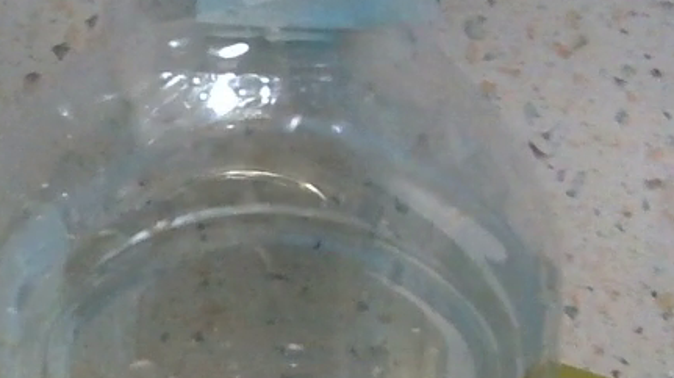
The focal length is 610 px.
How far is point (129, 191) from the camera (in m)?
0.100
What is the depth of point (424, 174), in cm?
10.4
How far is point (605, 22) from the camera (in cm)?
10.7
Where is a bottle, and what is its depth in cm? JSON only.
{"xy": [265, 291], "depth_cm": 10.3}
